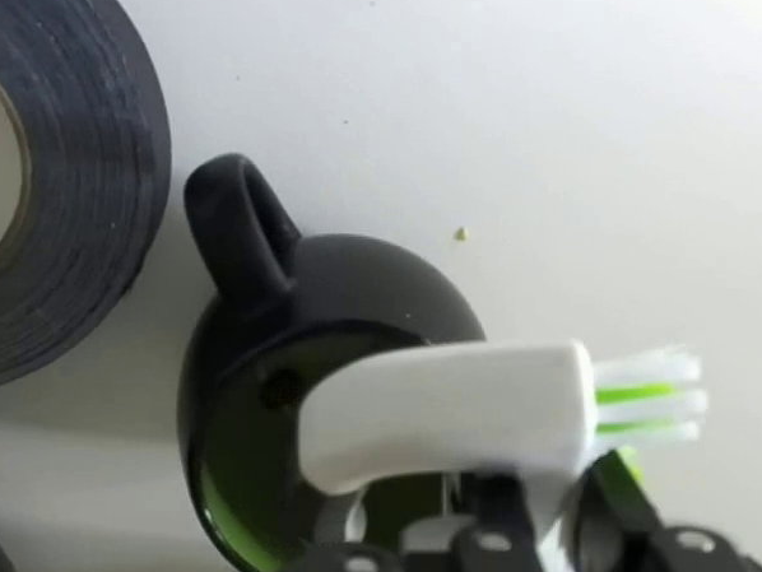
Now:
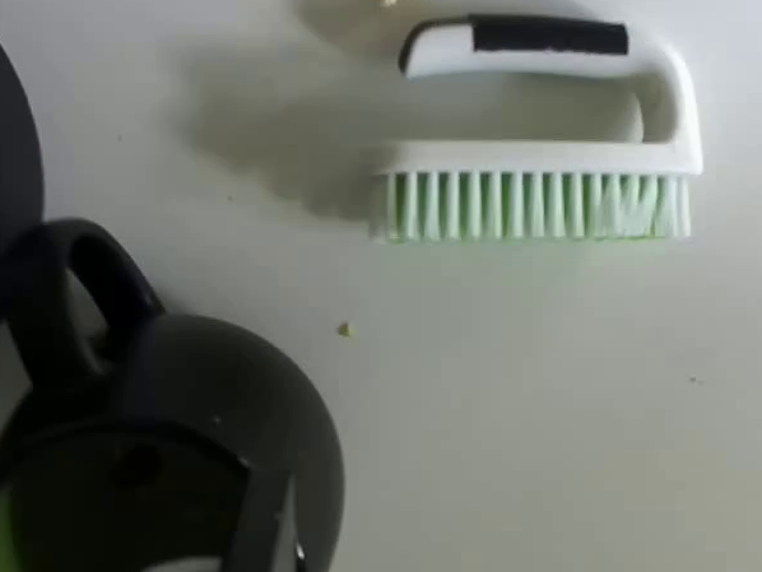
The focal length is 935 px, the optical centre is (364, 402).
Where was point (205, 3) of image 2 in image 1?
out of view
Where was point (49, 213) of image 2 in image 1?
[179, 159]
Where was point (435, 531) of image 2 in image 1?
hidden
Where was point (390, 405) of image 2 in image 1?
[508, 303]
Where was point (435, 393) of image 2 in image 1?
[548, 286]
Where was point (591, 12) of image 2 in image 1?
out of view
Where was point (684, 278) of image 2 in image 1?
out of view
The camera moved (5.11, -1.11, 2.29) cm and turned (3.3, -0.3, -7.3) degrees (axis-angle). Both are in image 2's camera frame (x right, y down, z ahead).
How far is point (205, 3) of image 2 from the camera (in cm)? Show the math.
Match in image 1: out of view, so can't triangulate
Estimated depth ≈ 29.2 cm
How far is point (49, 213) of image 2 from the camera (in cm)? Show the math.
Match in image 1: (179, 159)
Lens distortion: small
With the camera's turn undone = (179, 159) rotated by (-3.3, 0.3, 7.3) degrees = (215, 195)
Disparity in x = 215 - 49 = 166 px
Pixels from centre = 215 - 364 = -149 px
Depth = (focal length · move right - pixels from centre · move ahead) / disparity = (935 · 5.11 - (-149) · 2.29) / 166 = (4777.85 - (-341.21)) / 166 = 5119.06 / 166 = 30.8 cm
